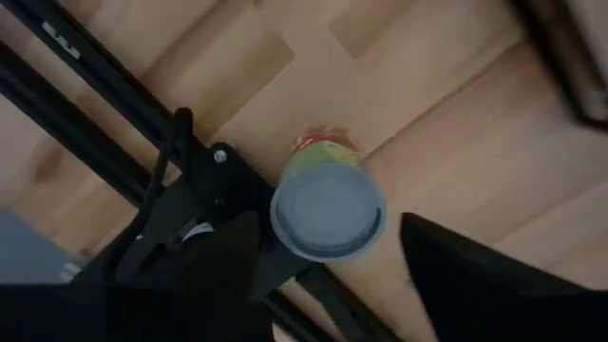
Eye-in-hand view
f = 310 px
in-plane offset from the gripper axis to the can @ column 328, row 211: 0.1 inches right, 1.0 inches down
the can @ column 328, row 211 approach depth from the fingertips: 2.6 inches
